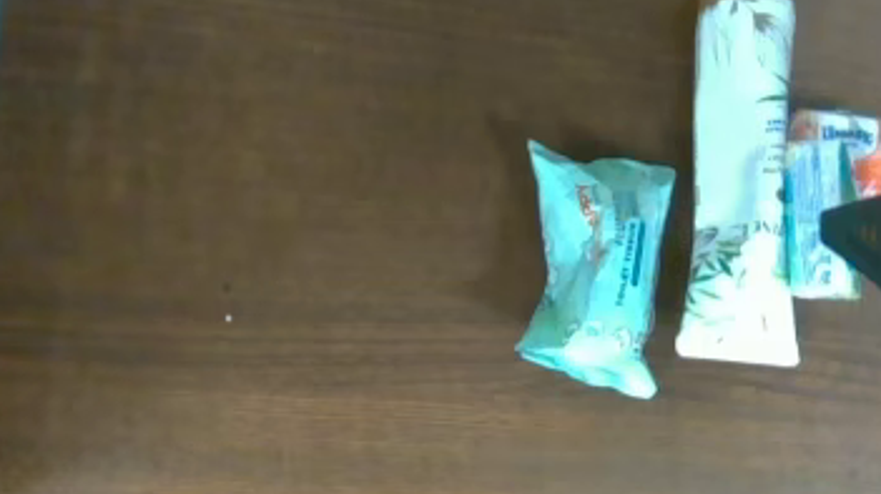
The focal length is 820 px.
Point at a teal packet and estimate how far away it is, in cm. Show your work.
Location: (606, 196)
Endpoints: (583, 380), (602, 160)
Apparent size = √((602 − 583)² + (380 − 160)²) = 221 px
Actual size ≈ 11.1 cm
Depth = focal length × actual size ÷ apparent size = 820 × 11.1 ÷ 221 = 41.2 cm
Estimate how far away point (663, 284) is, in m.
0.442
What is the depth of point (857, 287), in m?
0.391
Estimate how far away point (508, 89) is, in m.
0.433
